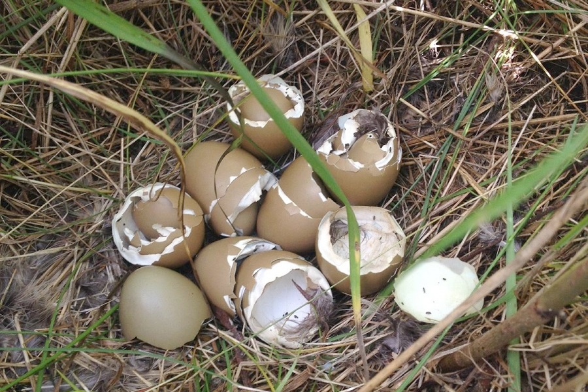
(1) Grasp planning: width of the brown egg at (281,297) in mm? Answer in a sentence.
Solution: The width of the brown egg at (281,297) is 36 millimeters.
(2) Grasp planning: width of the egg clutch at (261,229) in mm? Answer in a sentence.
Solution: The width of the egg clutch at (261,229) is 134 millimeters.
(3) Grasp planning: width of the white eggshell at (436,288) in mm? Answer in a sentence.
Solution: The width of the white eggshell at (436,288) is 33 millimeters.
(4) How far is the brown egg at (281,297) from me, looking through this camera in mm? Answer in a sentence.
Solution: The estimated depth of the brown egg at (281,297) from the camera is 312 millimeters.
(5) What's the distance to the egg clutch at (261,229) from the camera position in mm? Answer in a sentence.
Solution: Seen from the camera, the egg clutch at (261,229) lies at a depth of 320 millimeters.
